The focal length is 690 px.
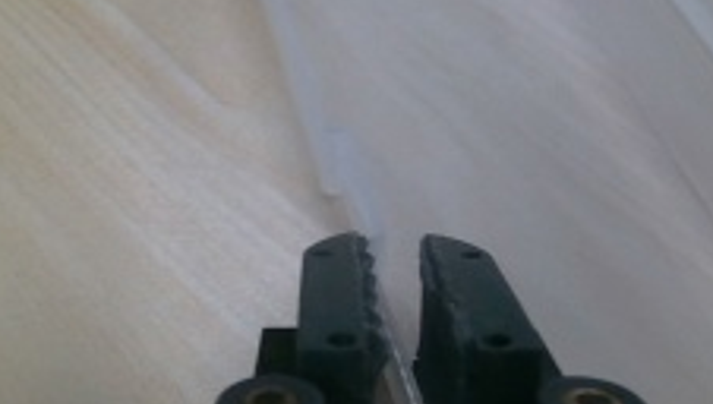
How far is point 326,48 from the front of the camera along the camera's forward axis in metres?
0.152

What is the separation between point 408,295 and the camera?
0.100 meters

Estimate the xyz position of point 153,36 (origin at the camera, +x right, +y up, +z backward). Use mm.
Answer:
(-45, 37, -153)

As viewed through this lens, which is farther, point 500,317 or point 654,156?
point 654,156

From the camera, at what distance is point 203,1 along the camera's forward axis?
160 mm

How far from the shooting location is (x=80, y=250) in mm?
123

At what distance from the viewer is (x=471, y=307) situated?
0.079 meters

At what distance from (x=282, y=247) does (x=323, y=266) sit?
0.121 ft

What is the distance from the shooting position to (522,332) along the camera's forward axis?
74mm

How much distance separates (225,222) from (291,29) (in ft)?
0.168

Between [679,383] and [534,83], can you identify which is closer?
[679,383]

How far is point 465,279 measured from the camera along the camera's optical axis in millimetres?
85

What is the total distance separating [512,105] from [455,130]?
14 millimetres

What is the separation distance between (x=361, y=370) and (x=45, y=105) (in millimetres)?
103

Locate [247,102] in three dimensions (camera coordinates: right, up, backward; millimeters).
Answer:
(-23, 20, -143)

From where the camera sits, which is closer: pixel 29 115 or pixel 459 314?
pixel 459 314

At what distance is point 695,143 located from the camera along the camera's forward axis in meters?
0.140

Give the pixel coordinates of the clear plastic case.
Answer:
(616, 140)
